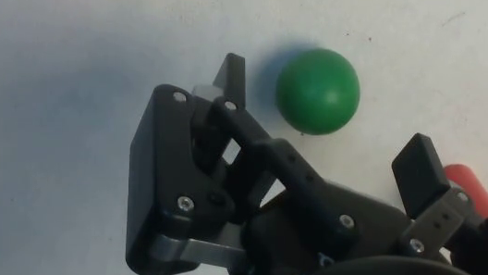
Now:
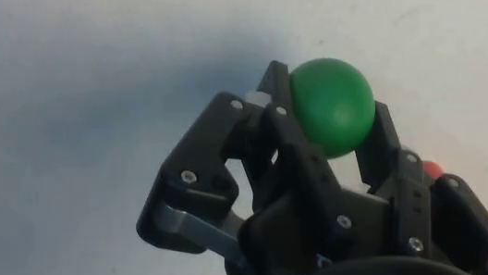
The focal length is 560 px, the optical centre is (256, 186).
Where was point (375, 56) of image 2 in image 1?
[421, 56]
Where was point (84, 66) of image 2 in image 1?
[134, 51]
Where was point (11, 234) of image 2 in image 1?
[42, 217]
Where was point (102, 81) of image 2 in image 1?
[150, 67]
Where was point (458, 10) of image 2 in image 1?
out of view
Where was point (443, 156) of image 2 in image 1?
[475, 159]
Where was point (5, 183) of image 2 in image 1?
[41, 165]
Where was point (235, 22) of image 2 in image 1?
[288, 15]
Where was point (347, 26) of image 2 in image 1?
[397, 25]
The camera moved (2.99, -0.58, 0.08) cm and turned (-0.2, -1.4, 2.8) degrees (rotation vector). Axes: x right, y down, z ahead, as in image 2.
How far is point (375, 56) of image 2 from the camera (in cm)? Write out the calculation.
Match in image 1: (421, 56)
Lens distortion: small
With the camera's turn undone = (421, 56) rotated by (0.2, 1.4, -2.8) degrees = (429, 45)
Parallax in x = 429 - 375 = 54 px
Pixels from centre = 429 - 256 = 173 px
Depth = (focal length * move right - pixels from centre * move ahead) / parallax = (560 * 2.99 - 173 * 0.08) / 54 = (1674.4 - 13.84) / 54 = 1660.56 / 54 = 30.8 cm
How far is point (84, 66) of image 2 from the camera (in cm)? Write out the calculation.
Match in image 1: (134, 51)
Lens distortion: small
With the camera's turn undone = (134, 51) rotated by (0.2, 1.4, -2.8) degrees = (142, 55)
Parallax in x = 142 - 84 = 58 px
Pixels from centre = 142 - 256 = -114 px
Depth = (focal length * move right - pixels from centre * move ahead) / parallax = (560 * 2.99 - (-114) * 0.08) / 58 = (1674.4 - (-9.12)) / 58 = 1683.52 / 58 = 29.0 cm
